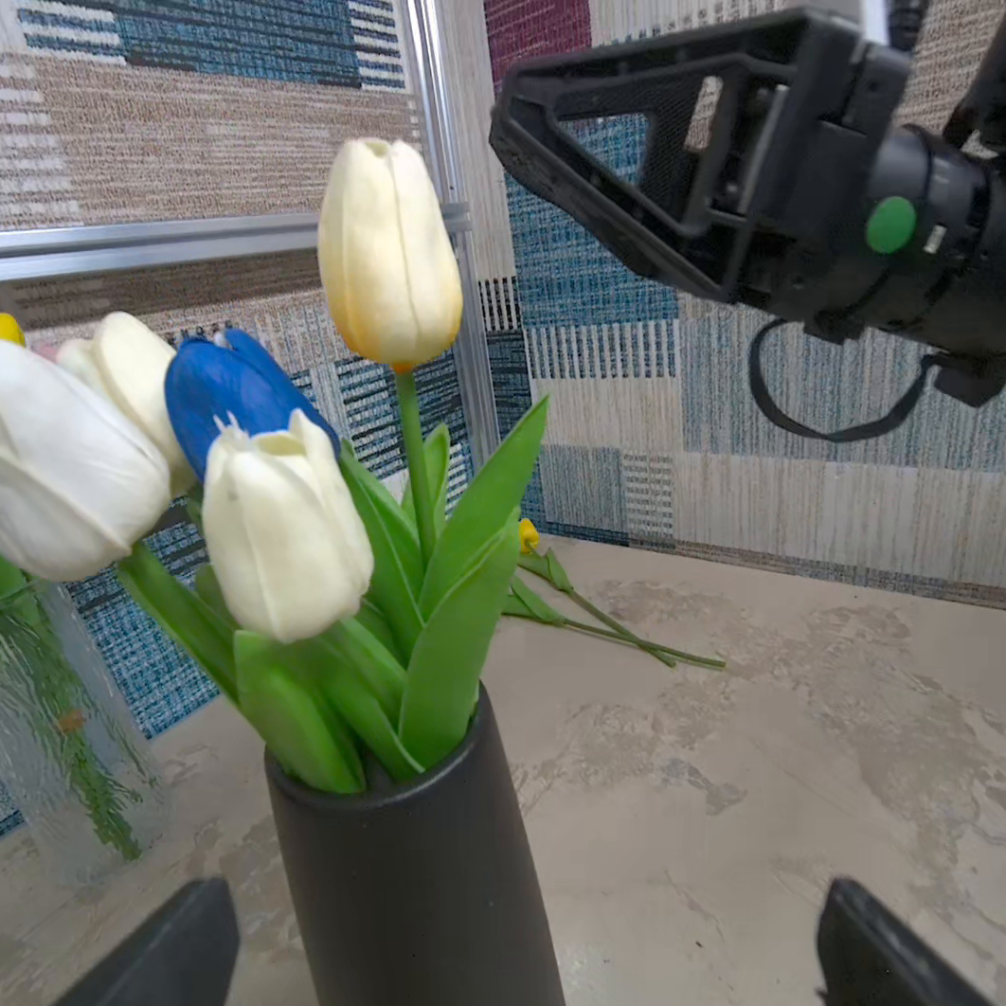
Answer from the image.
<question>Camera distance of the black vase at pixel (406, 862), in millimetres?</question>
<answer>It's roughly 179 millimetres from the lens.</answer>
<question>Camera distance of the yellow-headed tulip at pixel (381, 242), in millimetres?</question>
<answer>It's roughly 139 millimetres from the lens.</answer>
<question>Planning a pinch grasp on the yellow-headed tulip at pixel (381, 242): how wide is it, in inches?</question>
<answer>Probably around 1.2 inches.</answer>
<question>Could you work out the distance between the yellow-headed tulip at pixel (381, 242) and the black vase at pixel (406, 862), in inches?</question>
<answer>Estimated: 5.9 inches.</answer>
